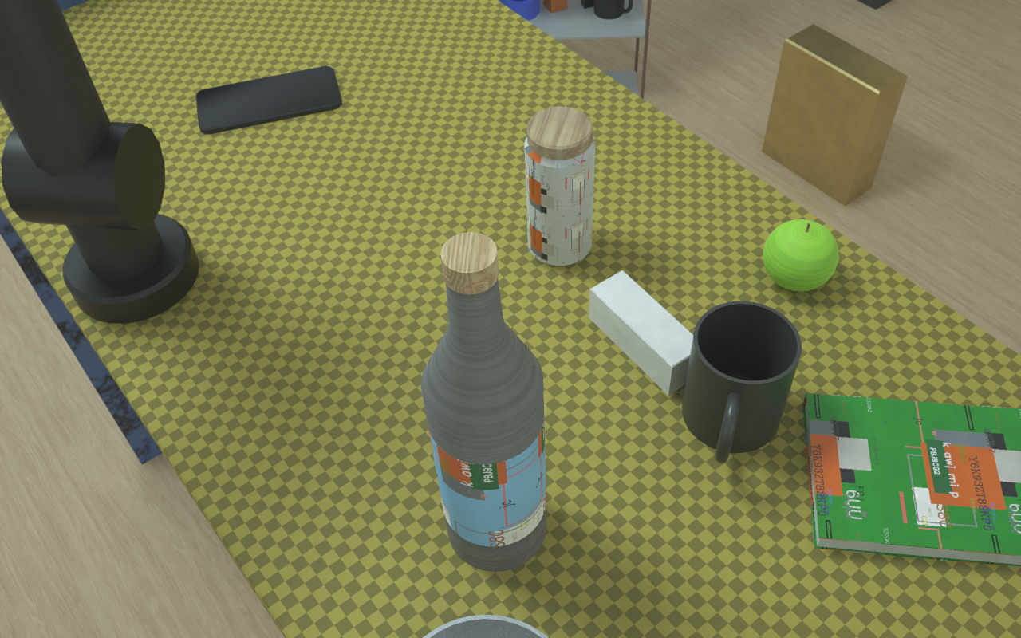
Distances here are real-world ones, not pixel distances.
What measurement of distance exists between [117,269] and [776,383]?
0.573 meters

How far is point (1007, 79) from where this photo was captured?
2.466 metres

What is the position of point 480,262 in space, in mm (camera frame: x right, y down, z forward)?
(-16, -30, 517)

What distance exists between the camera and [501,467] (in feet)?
2.031

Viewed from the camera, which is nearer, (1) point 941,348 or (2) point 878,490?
(2) point 878,490

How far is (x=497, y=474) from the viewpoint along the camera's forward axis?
625 mm

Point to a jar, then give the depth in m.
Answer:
(559,185), 0.840 m

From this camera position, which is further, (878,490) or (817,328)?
(817,328)

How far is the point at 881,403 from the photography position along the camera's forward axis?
0.790m

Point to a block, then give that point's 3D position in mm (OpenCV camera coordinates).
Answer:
(642,330), at (110, 10, 818)

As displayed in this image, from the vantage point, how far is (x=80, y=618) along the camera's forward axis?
1643mm

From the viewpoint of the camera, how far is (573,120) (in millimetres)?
832

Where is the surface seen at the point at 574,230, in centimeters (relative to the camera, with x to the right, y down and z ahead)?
(5.8, -7.9, 88.5)

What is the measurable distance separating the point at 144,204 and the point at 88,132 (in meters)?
0.082

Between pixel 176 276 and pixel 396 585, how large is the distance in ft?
1.189

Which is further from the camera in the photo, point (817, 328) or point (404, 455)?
point (817, 328)

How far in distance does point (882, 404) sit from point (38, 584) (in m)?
1.474

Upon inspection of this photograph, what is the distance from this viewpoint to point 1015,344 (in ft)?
6.341

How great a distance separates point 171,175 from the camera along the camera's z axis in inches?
40.49
